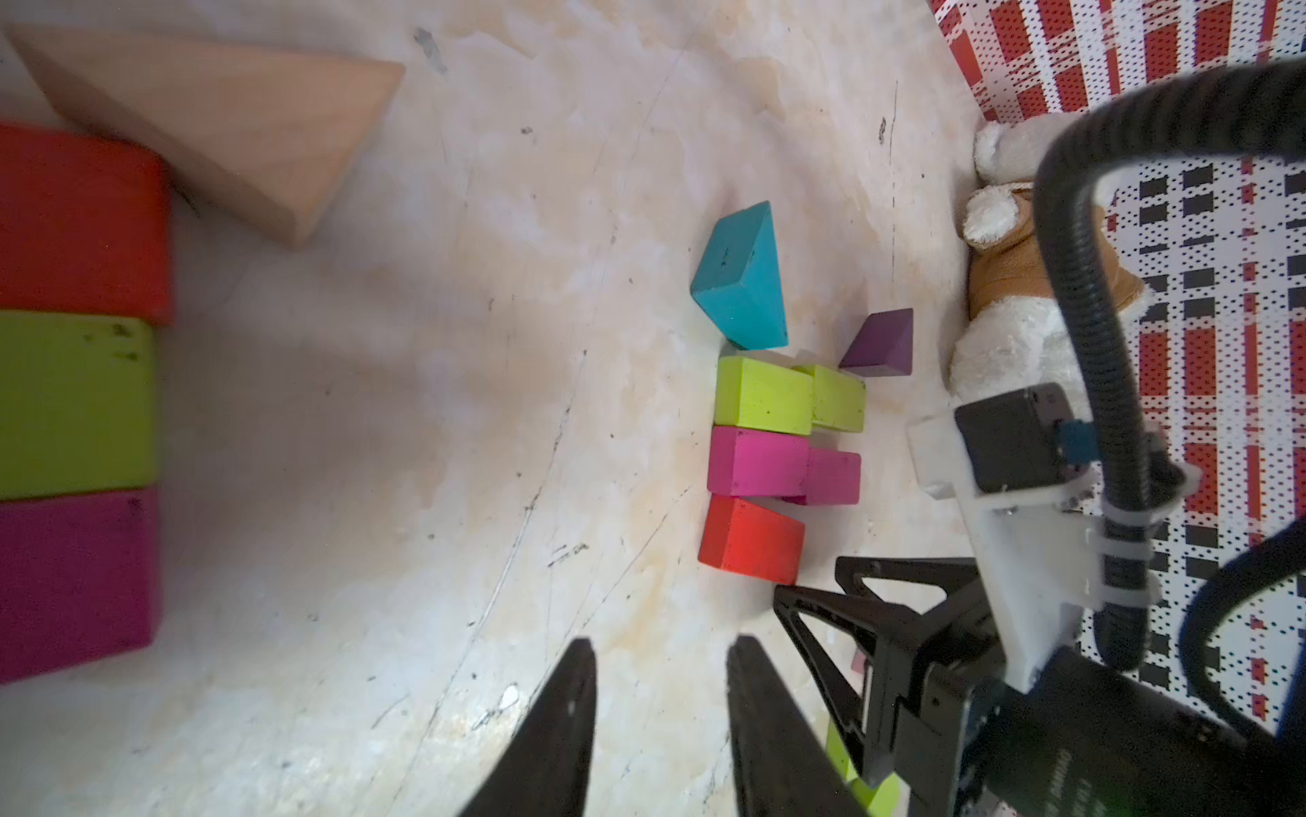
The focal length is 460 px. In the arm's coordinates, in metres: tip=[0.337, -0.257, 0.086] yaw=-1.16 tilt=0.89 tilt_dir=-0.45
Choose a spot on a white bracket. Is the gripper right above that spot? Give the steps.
White bracket: pixel (1017, 552)
Going straight down, the gripper lands at: (508, 583)
Offset right in the picture: about 0.136 m
Offset up in the picture: about 0.005 m
Picture right, in the arm's axes = (cos(yaw), sin(yaw)) = (cos(-1.16), sin(-1.16)) = (0.399, -0.917)
Picture up, in the arm's axes = (-sin(yaw), cos(yaw)) = (0.917, 0.399)
Move = offset right * picture right + offset up * picture up = 0.136 * (0.399, -0.917) + 0.005 * (0.917, 0.399) = (0.059, -0.123) m
Goal = tip + move = (0.337, -0.257) + (0.059, -0.123) = (0.396, -0.380) m
Length of the move = sqrt(0.059^2 + (-0.123)^2) = 0.136 m
Lined up (within 0.02 m)? 0.136 >= 0.02, so no
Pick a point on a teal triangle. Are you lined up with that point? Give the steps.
Teal triangle: pixel (742, 276)
Going straight down, the gripper lands at: (508, 583)
Offset right in the picture: about 0.078 m
Offset up in the picture: about 0.102 m
Picture right, in the arm's axes = (cos(yaw), sin(yaw)) = (cos(-1.16), sin(-1.16)) = (0.399, -0.917)
Picture up, in the arm's axes = (-sin(yaw), cos(yaw)) = (0.917, 0.399)
Move = offset right * picture right + offset up * picture up = 0.078 * (0.399, -0.917) + 0.102 * (0.917, 0.399) = (0.125, -0.031) m
Goal = tip + move = (0.337, -0.257) + (0.125, -0.031) = (0.462, -0.288) m
Length of the move = sqrt(0.125^2 + (-0.031)^2) = 0.129 m
Lined up (within 0.02 m)? 0.129 >= 0.02, so no
